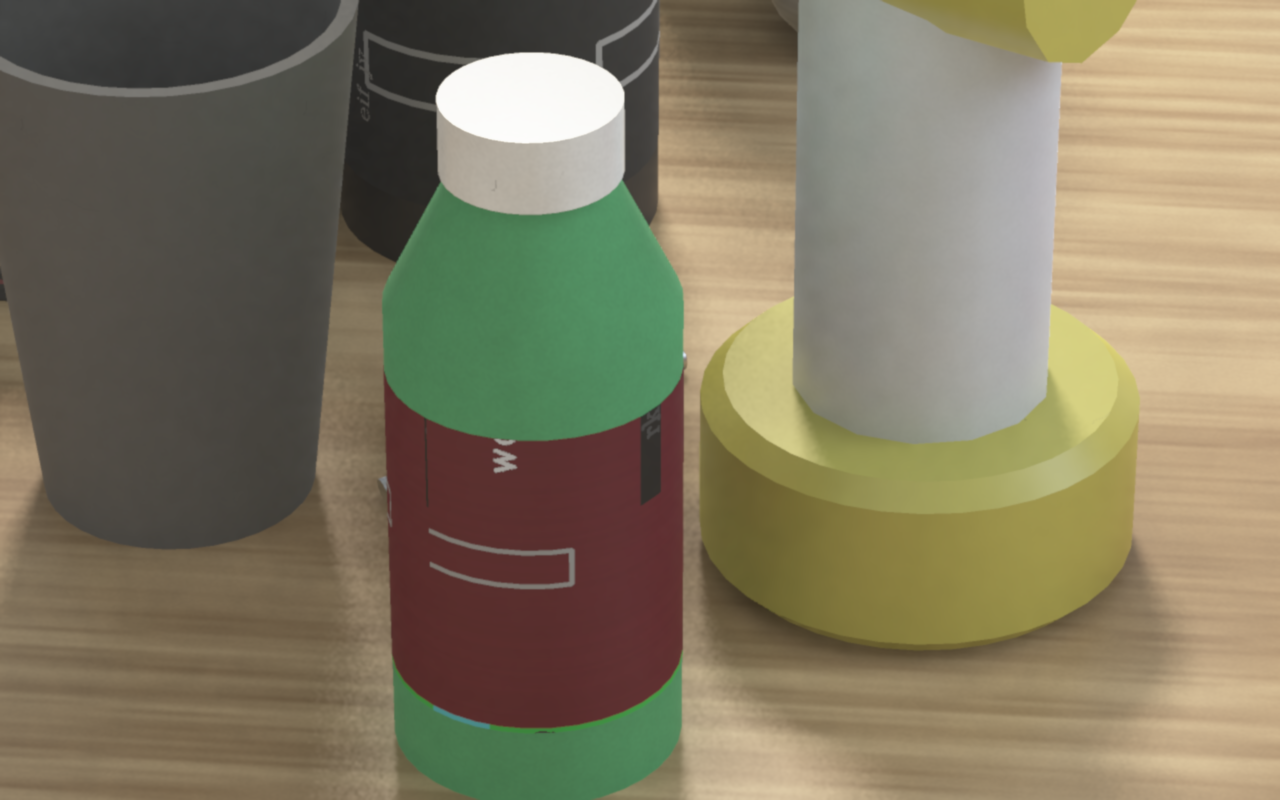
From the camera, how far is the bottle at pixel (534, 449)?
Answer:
about 87.2 centimetres
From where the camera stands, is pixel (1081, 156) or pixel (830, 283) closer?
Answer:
pixel (830, 283)
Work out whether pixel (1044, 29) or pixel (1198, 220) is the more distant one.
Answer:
pixel (1198, 220)
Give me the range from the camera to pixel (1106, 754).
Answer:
about 92.2 centimetres
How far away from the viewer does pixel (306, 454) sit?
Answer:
about 98.3 centimetres
